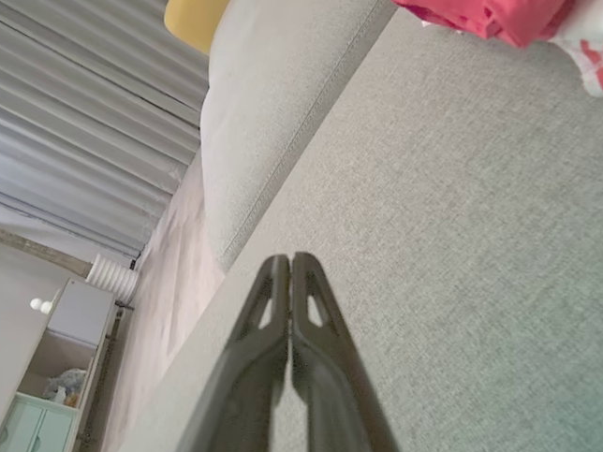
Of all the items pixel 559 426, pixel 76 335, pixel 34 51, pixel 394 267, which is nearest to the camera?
pixel 559 426

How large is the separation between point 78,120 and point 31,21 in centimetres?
75.3

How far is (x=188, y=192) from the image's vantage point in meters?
3.284

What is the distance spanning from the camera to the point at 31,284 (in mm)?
3241

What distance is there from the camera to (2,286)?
308.8 cm

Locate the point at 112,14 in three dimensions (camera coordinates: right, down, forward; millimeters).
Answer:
(-1367, -1535, 3306)

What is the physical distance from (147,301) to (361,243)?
281.4 centimetres

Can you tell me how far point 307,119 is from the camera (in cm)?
59.7

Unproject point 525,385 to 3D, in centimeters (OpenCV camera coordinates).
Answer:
(6.8, 4.8, 14.0)

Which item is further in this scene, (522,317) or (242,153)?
(242,153)

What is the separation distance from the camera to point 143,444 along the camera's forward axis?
1.432 feet

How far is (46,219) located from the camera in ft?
12.898

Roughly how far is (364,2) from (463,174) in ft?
1.482

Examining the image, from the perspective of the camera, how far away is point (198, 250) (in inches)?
88.98

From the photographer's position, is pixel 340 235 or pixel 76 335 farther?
pixel 76 335

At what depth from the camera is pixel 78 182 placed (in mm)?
3827

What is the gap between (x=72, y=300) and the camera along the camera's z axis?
289.7cm

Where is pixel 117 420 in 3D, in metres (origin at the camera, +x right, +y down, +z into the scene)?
(-0.905, 0.960, 2.222)

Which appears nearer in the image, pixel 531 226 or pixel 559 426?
pixel 559 426

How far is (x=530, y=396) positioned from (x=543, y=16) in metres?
0.118

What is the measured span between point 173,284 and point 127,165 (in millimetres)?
1782

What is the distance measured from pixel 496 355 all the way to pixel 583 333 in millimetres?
28

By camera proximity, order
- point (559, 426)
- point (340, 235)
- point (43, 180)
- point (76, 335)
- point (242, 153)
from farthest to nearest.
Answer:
point (43, 180)
point (76, 335)
point (242, 153)
point (340, 235)
point (559, 426)
